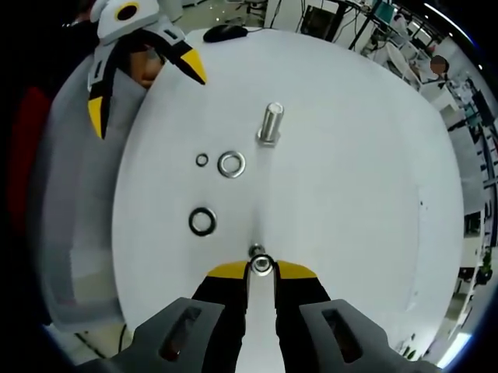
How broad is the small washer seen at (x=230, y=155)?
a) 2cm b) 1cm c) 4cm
c
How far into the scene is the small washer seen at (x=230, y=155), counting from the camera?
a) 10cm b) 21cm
b
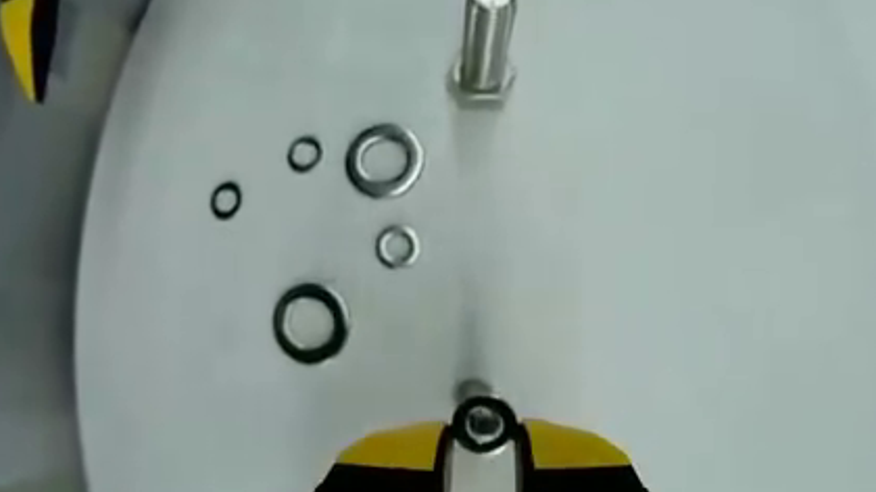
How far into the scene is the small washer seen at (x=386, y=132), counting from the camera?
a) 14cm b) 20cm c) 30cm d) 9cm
b
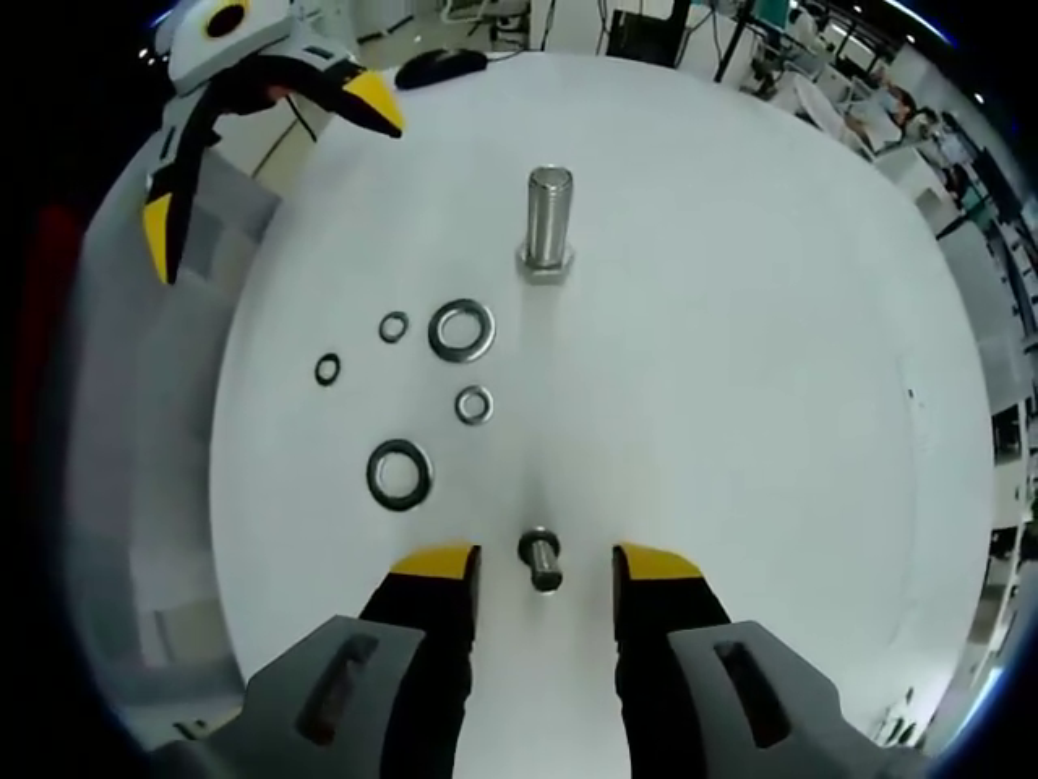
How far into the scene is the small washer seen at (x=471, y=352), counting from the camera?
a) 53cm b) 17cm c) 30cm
b
